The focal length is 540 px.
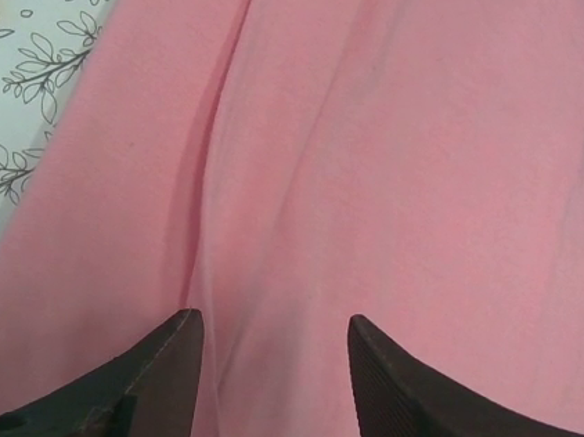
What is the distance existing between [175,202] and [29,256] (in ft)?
0.148

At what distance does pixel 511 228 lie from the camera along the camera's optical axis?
0.236 meters

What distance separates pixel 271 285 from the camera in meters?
0.185

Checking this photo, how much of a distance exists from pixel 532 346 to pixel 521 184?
2.84 inches

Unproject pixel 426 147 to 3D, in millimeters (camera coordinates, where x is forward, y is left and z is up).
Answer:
(216, -53, 27)

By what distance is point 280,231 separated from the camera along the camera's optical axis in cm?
18.7

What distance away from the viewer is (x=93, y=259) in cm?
15.9

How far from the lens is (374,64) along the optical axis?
0.675 feet

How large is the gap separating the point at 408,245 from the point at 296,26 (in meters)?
0.090

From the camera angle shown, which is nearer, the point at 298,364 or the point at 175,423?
the point at 175,423

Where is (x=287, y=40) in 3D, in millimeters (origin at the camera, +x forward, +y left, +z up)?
(189, 2, 60)

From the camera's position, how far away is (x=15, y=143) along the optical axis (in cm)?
15.2

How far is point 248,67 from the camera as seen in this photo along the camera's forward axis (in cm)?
18.2

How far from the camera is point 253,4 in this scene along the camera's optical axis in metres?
0.183

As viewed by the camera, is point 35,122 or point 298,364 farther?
point 298,364

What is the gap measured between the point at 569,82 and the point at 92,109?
0.209m

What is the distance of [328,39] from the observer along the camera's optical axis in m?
0.196

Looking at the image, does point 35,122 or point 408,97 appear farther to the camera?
point 408,97

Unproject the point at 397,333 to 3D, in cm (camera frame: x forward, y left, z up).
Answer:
(20.8, -4.1, -4.5)

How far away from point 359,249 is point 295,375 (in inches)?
2.02

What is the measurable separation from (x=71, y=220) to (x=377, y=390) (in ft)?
0.334

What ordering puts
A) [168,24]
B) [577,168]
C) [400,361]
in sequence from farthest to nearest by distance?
1. [577,168]
2. [168,24]
3. [400,361]

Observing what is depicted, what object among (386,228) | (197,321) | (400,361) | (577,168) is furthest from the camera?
(577,168)
